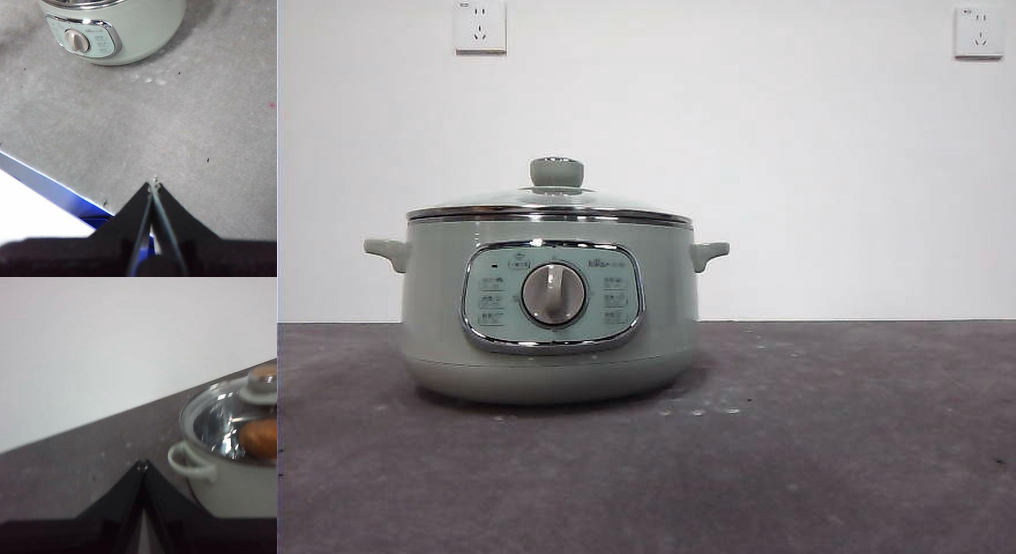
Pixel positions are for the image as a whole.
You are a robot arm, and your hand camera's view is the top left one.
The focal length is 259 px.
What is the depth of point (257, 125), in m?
0.388
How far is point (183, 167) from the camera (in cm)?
38.0
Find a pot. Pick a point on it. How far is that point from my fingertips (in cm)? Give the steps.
Where the fingertips would meet: pixel (154, 187), depth: about 13.4 cm
Pot: pixel (115, 29), depth: about 38.2 cm
Forward = object depth - fingertip depth = 38.2 - 13.4 = 24.8 cm
Right of the fingertips: about -5.8 cm
Down from the fingertips: about -18.5 cm
Total distance = sqrt(forward^2 + right^2 + down^2) = sqrt(24.8^2 + (-5.8)^2 + (-18.5)^2) = 31.5 cm
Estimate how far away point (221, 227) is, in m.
0.339
